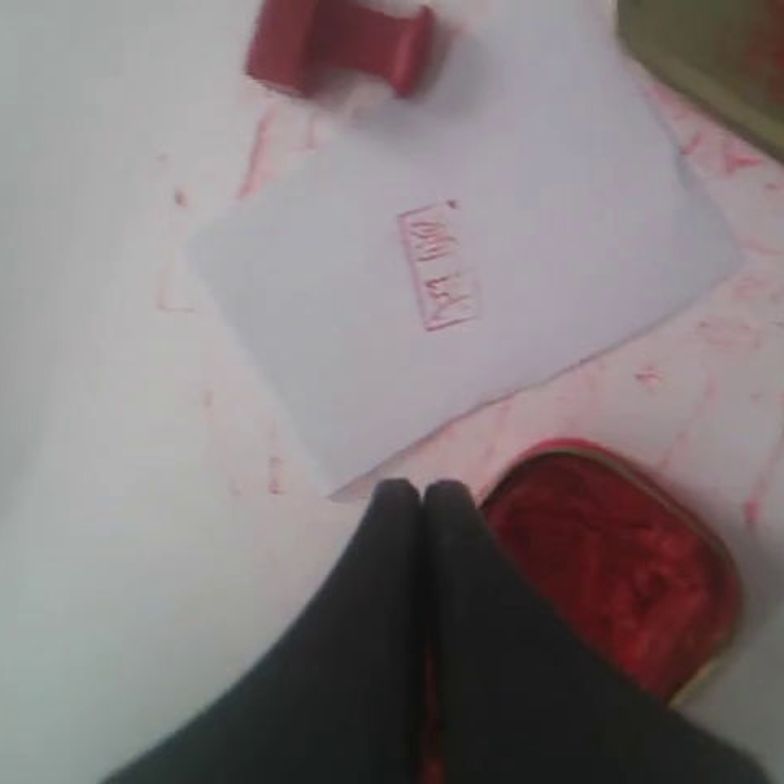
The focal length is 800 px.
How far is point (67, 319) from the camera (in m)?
0.290
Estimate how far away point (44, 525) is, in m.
0.298
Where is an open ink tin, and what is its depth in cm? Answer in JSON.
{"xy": [616, 564], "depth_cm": 24.8}
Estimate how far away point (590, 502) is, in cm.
24.5
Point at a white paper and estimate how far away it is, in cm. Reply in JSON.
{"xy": [458, 293], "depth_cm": 25.8}
